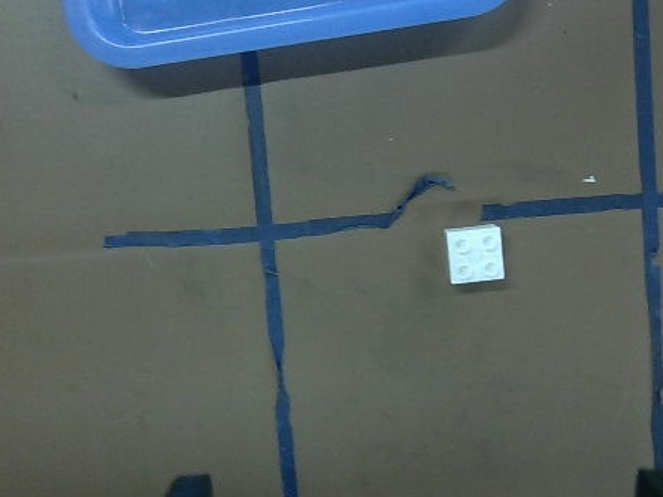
**Question:** From where this photo was taken, how far away is point (518, 393), in inches? Reply in plain English.
**Answer:** Roughly 17.3 inches.

**Question:** camera to point (393, 329) distance pls
(Unit: inches) Reply in plain English.
**Answer:** Looks like 17.3 inches.

**Question:** What's the depth to point (344, 488), in inches? Reply in plain English.
**Answer:** I'd estimate 17.9 inches.

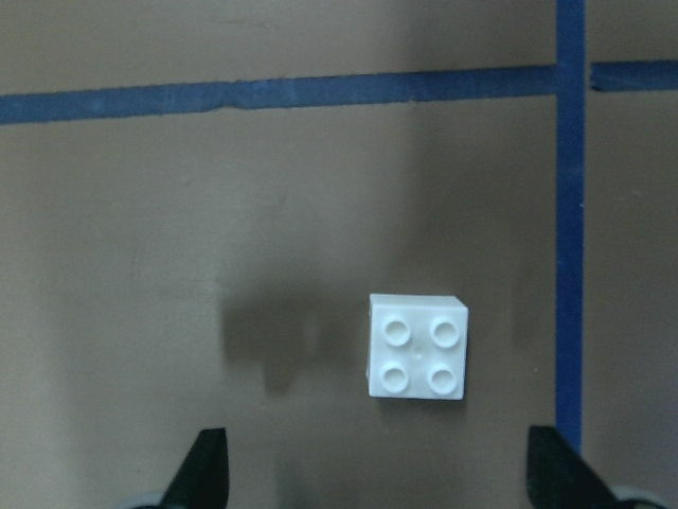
**Question:** From where this photo was taken, how far away is point (594, 287), in inches? Reply in plain English.
**Answer:** Roughly 7.2 inches.

**Question:** camera to point (73, 294) distance pls
(Unit: inches) Reply in plain English.
**Answer:** Looks like 7.3 inches.

**Question:** What's the depth to point (661, 276), in inches? Reply in plain English.
**Answer:** I'd estimate 7.1 inches.

